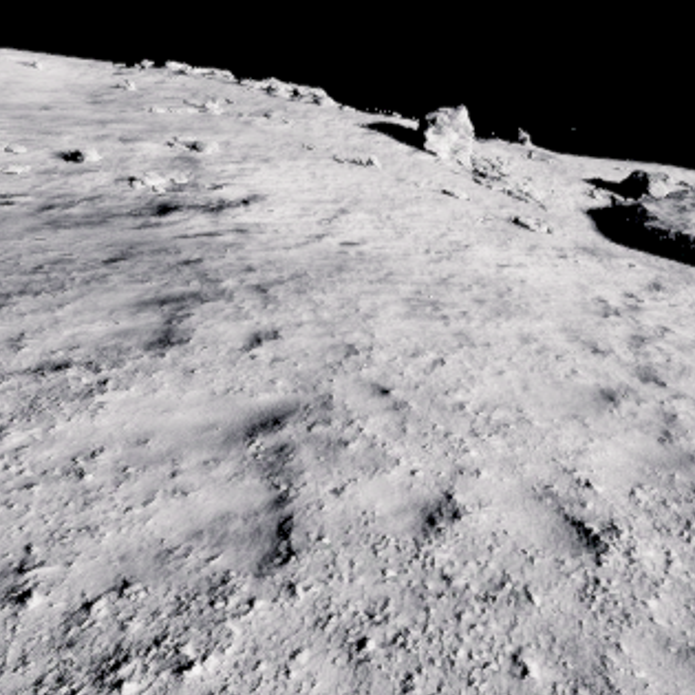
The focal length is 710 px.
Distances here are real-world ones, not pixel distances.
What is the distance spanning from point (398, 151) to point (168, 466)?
33399mm

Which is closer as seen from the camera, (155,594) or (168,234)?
(155,594)

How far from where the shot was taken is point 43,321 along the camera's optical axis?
8.78m

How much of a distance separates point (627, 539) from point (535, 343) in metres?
5.43

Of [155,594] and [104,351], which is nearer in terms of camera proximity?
[155,594]

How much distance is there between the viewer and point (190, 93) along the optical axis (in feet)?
139

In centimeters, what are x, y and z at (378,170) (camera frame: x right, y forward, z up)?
(145, 3142, 817)

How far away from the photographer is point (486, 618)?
172 inches

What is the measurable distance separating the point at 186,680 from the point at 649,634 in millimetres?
2542

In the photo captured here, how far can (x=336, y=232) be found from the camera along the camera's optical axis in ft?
60.9

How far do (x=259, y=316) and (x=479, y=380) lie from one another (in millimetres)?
3171

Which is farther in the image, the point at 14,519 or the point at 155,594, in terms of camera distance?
the point at 14,519

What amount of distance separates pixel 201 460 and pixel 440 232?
17363 millimetres

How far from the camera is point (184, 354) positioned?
320 inches

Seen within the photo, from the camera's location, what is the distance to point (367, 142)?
1455 inches

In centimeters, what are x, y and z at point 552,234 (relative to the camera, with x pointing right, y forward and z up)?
(844, 2795, 466)

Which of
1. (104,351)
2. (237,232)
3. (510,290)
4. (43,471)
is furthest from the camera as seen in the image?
(237,232)

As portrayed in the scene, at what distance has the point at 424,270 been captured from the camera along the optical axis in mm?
15112

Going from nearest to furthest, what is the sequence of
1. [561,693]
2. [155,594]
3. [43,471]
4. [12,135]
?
[561,693], [155,594], [43,471], [12,135]

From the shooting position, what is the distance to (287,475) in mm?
5787

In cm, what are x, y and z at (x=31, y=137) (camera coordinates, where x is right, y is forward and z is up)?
(-1100, 2488, 749)

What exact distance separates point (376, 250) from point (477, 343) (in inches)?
282

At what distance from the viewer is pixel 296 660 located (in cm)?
401
